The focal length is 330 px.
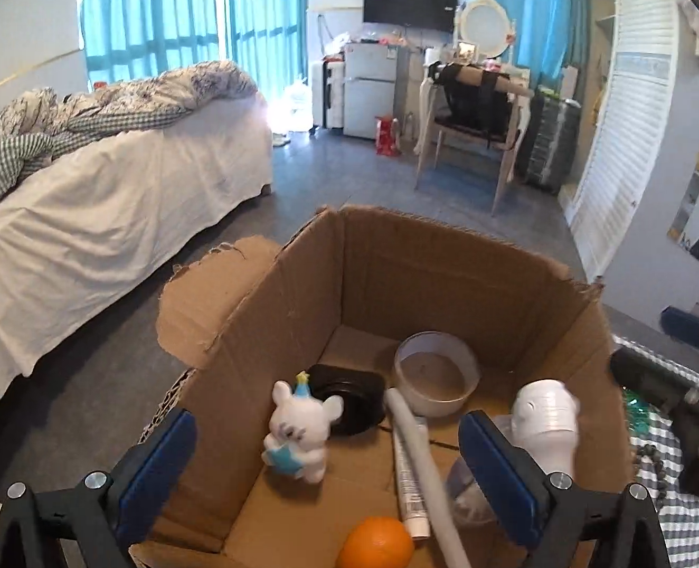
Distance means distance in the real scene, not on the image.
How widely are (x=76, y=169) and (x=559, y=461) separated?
1.103 metres

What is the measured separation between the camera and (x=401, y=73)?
6.671 ft

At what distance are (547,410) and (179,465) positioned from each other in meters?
0.188

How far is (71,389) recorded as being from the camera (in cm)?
70.8

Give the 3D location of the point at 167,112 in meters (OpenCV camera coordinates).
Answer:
(-0.580, -0.588, 0.842)

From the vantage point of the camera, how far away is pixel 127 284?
2.923 feet

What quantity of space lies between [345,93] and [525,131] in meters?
1.348

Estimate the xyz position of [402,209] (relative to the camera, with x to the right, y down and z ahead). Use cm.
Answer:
(26.2, -37.1, 158.1)

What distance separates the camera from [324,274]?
28.2 cm

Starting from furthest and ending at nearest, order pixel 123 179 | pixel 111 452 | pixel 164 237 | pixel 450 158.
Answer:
pixel 450 158 → pixel 164 237 → pixel 123 179 → pixel 111 452

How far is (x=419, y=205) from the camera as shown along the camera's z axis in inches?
64.31

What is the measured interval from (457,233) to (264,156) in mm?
1401

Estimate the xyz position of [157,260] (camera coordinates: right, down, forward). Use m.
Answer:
(-0.675, -0.099, 1.011)

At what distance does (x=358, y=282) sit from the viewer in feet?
1.035

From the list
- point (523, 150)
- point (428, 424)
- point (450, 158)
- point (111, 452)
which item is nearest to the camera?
point (428, 424)

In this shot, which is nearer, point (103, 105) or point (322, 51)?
point (103, 105)

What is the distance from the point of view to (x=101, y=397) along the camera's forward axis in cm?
71.4

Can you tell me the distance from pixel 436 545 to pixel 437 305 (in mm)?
214

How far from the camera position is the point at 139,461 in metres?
0.063

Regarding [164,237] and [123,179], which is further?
[164,237]

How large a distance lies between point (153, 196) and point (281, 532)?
1050mm

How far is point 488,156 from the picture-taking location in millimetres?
2301

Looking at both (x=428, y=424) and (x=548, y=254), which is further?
(x=548, y=254)
